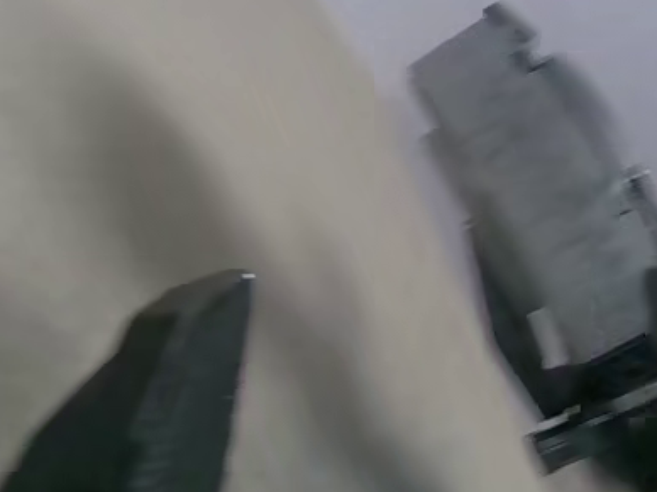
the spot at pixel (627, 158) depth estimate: 17.4 cm
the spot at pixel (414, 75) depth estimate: 19.2 cm
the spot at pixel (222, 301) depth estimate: 8.9 cm
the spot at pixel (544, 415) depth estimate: 20.6 cm
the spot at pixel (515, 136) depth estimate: 18.0 cm
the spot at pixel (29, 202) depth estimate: 18.4 cm
